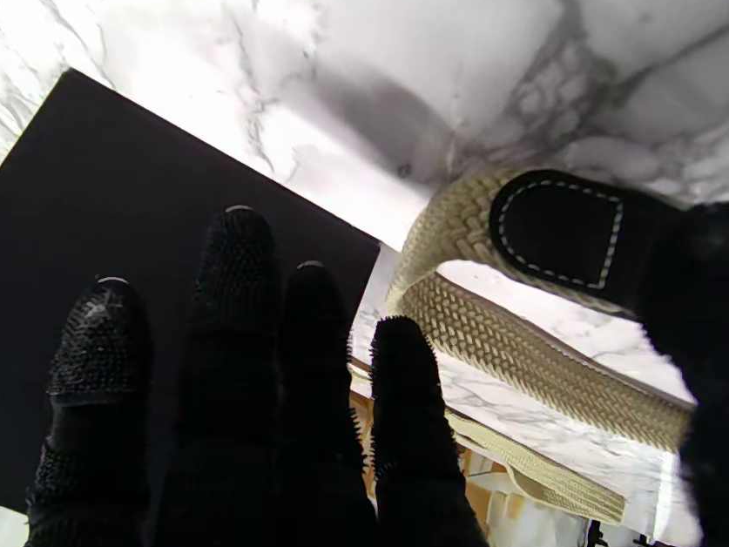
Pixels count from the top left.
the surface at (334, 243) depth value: 0.20 metres
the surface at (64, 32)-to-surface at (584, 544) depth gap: 1.14 metres
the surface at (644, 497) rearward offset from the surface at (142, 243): 0.39 metres
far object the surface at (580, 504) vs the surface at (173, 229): the surface at (580, 504)
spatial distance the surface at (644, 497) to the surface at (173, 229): 0.61 metres
